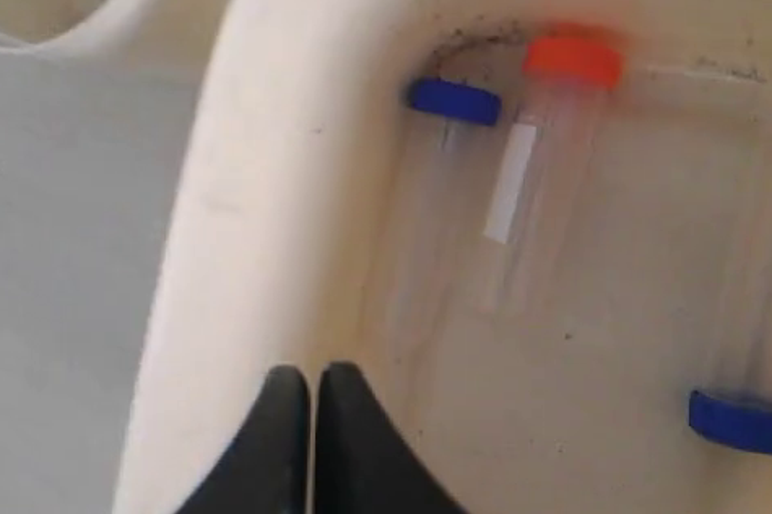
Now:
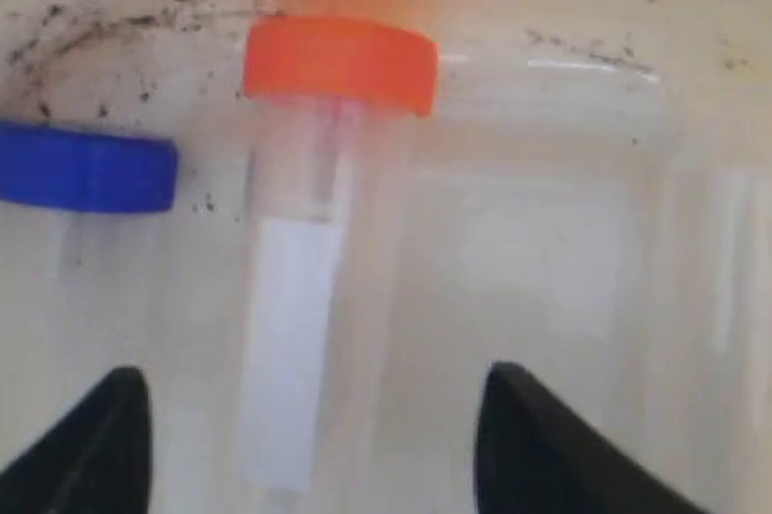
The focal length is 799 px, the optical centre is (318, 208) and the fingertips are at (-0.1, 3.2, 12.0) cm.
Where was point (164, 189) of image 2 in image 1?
[492, 116]
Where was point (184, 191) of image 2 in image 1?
[500, 120]
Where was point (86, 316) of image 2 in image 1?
[451, 168]
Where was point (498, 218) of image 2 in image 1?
[667, 151]
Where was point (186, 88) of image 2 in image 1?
[508, 72]
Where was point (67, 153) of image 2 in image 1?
[453, 92]
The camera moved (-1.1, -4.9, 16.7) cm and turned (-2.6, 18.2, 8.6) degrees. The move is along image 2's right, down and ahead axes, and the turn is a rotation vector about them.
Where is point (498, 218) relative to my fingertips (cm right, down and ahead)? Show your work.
Same point in image 1: (667, 151)
Lens distortion: small
Corrected for the turn = (667, 151) rotated by (2.6, -18.2, -8.6) degrees = (382, 90)
Disparity in y = 90 - 218 = -128 px
Pixels from centre = 90 - 208 = -118 px
Depth = (focal length · move down - pixels from centre · move ahead) / disparity = (799 · (-4.9) - (-118) · 16.7) / (-128) = (-3915.1 - (-1970.6)) / (-128) = -1944.5 / (-128) = 15.2 cm
Right of the camera = (x - centre x) · depth / focal length = (498 - 318) · 15.2 / 799 = 3.4 cm
Down from the camera = (y - centre y) · depth / focal length = (218 - 208) · 15.2 / 799 = 0.2 cm
Offset = (right, down, depth) - fingertips = (3.4, 0.2, 15.2) - (-0.1, 3.2, 12.0) = (3.5, -3.0, 3.2) cm
Between the fingers? no
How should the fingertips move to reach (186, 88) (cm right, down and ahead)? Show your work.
Same point in image 1: (508, 72)
Lens distortion: small
Corrected for the turn = (508, 72) rotated by (2.6, -18.2, -8.6) degrees = (227, 30)
Disparity in y = 30 - 88 = -58 px
Pixels from centre = 30 - 208 = -178 px
Depth = (focal length · move down - pixels from centre · move ahead) / disparity = (799 · (-4.9) - (-178) · 16.7) / (-58) = (-3915.1 - (-2972.6)) / (-58) = -942.5 / (-58) = 16.2 cm
Right of the camera = (x - centre x) · depth / focal length = (186 - 318) · 16.2 / 799 = -2.7 cm
Down from the camera = (y - centre y) · depth / focal length = (88 - 208) · 16.2 / 799 = -2.4 cm
Offset = (right, down, depth) - fingertips = (-2.7, -2.4, 16.2) - (-0.1, 3.2, 12.0) = (-2.6, -5.6, 4.2) cm
Between the fingers? no
